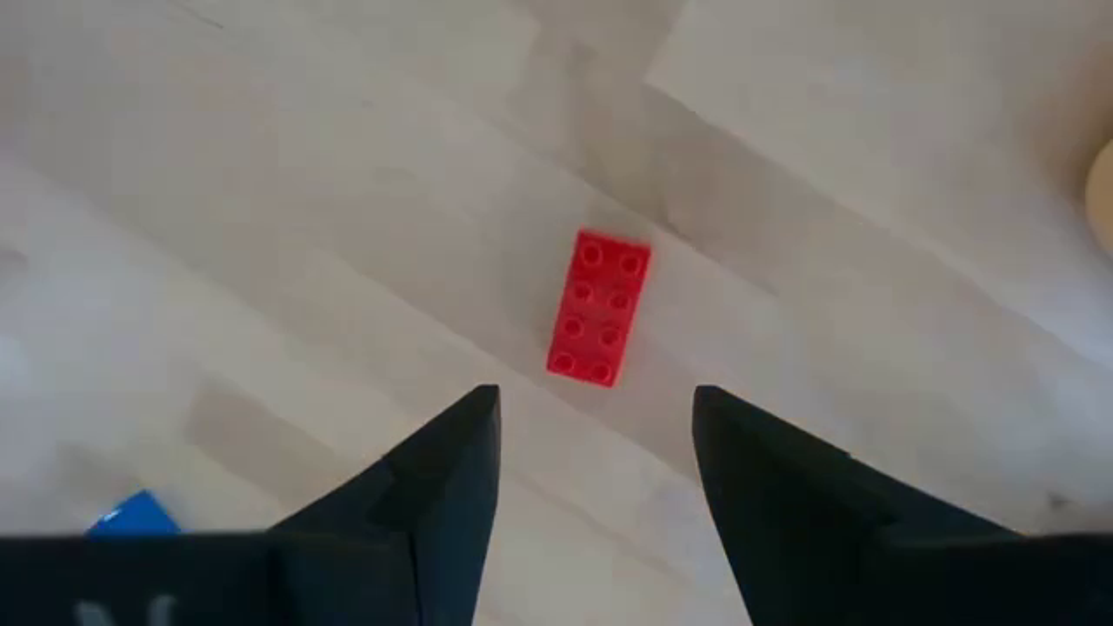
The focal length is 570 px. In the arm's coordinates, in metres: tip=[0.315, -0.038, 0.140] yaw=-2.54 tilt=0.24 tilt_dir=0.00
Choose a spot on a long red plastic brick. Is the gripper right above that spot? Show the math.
Long red plastic brick: at (599, 308)
Spot straight below the gripper: (644, 282)
Offset right in the image ≈ -0.018 m
Offset up in the image ≈ -0.013 m
Image right, in the arm's axes = (cos(yaw), sin(yaw)) = (cos(-2.54), sin(-2.54)) = (-0.824, -0.566)
Image up, in the arm's axes = (-sin(yaw), cos(yaw)) = (0.566, -0.824)
Move = offset right × image right + offset up × image up = -0.018 × (-0.824, -0.566) + (-0.013) × (0.566, -0.824) = (0.007, 0.021) m
New position = tip + move = (0.315, -0.038) + (0.007, 0.021) = (0.322, -0.017) m
Length of the move = √(0.007² + 0.021²) = 0.022 m
Lined up (within 0.02 m)? 0.022 ≥ 0.02, so no
